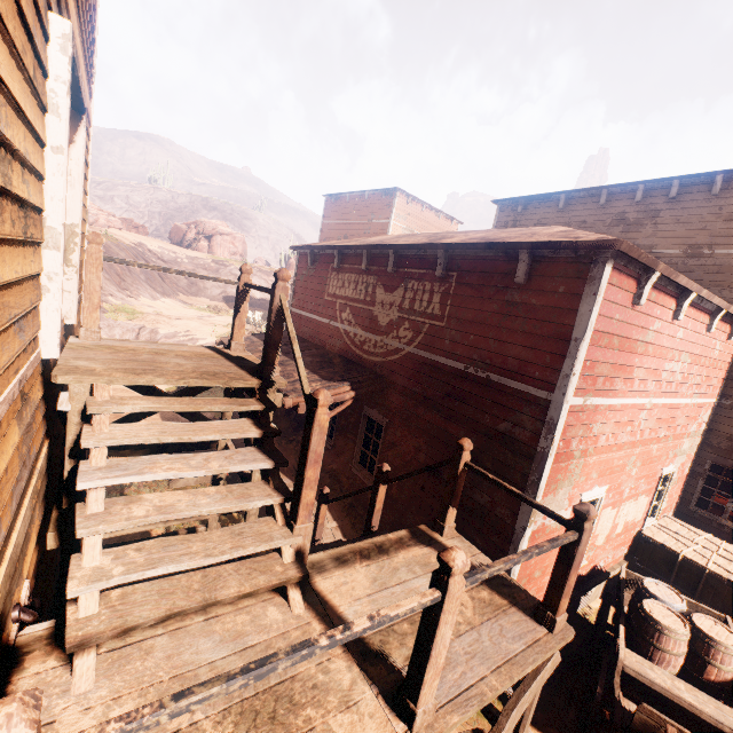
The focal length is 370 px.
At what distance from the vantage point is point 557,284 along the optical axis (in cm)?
529

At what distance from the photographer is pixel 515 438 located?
5676mm

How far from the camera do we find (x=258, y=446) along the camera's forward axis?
3.71 m

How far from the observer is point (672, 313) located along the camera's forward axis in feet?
21.4

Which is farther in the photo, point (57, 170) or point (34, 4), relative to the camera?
point (57, 170)

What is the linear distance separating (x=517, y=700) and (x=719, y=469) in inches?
438

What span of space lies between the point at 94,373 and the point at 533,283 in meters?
5.60

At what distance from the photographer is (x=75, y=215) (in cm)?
394

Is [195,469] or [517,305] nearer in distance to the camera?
[195,469]

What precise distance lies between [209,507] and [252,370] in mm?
1683

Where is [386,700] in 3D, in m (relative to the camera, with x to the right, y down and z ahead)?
(0.13, 2.18, 2.39)

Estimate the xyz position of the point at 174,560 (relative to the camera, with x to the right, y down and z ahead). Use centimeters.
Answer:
(-137, 139, 262)

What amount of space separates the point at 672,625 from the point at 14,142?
8.91 metres

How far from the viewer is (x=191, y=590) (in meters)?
2.64

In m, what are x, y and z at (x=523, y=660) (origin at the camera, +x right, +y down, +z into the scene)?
(1.24, 2.31, 2.88)

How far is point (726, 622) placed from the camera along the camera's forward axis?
6.42 m

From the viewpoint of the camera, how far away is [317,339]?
11.2 m

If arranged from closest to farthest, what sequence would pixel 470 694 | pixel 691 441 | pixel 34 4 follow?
pixel 34 4
pixel 470 694
pixel 691 441

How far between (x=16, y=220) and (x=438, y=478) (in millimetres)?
6620

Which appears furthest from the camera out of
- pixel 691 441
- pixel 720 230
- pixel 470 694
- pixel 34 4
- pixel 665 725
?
pixel 720 230

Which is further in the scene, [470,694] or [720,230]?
[720,230]

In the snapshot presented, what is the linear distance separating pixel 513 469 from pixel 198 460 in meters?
4.59

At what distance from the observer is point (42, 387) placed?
3.03m
